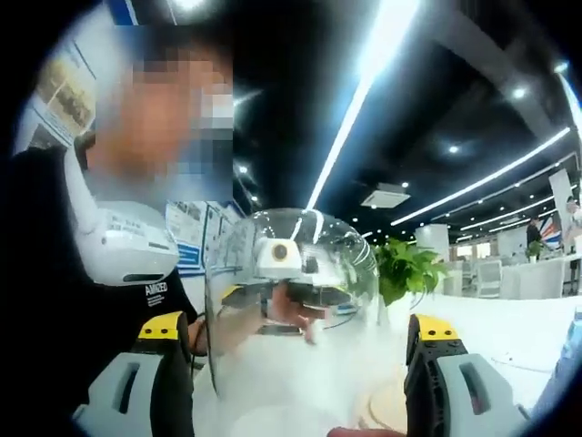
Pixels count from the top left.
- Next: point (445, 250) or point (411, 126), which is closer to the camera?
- point (411, 126)
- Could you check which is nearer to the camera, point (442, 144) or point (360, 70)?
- point (360, 70)
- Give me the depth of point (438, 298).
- 3 feet
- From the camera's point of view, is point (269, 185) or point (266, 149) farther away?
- point (269, 185)
